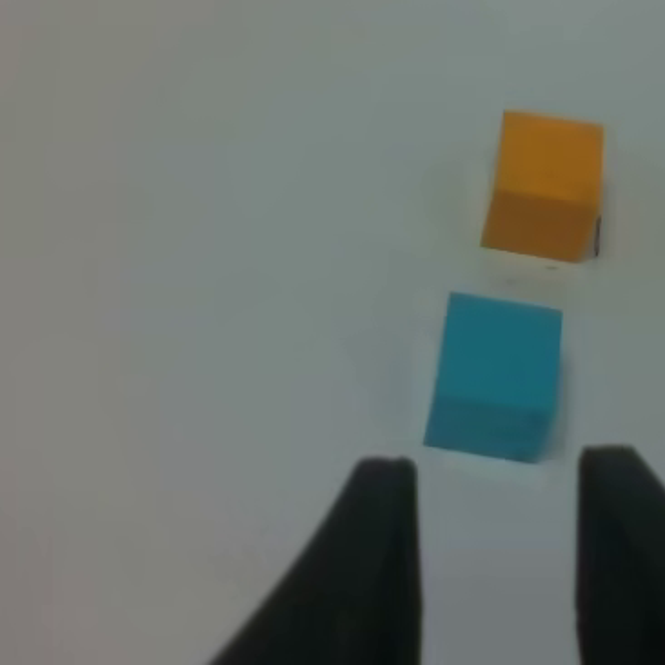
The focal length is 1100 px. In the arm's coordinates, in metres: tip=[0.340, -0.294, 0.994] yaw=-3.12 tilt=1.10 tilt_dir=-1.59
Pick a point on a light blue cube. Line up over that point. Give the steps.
Light blue cube: pixel (493, 375)
Where the gripper would land: below the image
Offset right in the image ≈ 0.034 m
Offset up in the image ≈ 0.140 m
Image right, in the arm's axes = (cos(yaw), sin(yaw)) = (cos(-3.12), sin(-3.12)) = (-1.000, -0.022)
Image up, in the arm's axes = (-sin(yaw), cos(yaw)) = (0.022, -1.000)
Move = offset right × image right + offset up × image up = 0.034 × (-1.000, -0.022) + 0.140 × (0.022, -1.000) = (-0.031, -0.141) m
Goal = tip + move = (0.340, -0.294) + (-0.031, -0.141) = (0.309, -0.435) m
Length of the move = √((-0.031)² + (-0.141)²) = 0.144 m
Lined up before the move (within 0.02 m)? 0.144 ≥ 0.02, so no
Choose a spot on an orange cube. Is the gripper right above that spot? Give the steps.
Orange cube: pixel (545, 184)
Where the gripper would land: below the image
Offset right in the image ≈ 0.057 m
Offset up in the image ≈ 0.221 m
Image right, in the arm's axes = (cos(yaw), sin(yaw)) = (cos(-3.12), sin(-3.12)) = (-1.000, -0.022)
Image up, in the arm's axes = (-sin(yaw), cos(yaw)) = (0.022, -1.000)
Move = offset right × image right + offset up × image up = 0.057 × (-1.000, -0.022) + 0.221 × (0.022, -1.000) = (-0.052, -0.222) m
Goal = tip + move = (0.340, -0.294) + (-0.052, -0.222) = (0.288, -0.516) m
Length of the move = √((-0.052)² + (-0.222)²) = 0.228 m
Lined up (within 0.02 m)? 0.228 ≥ 0.02, so no
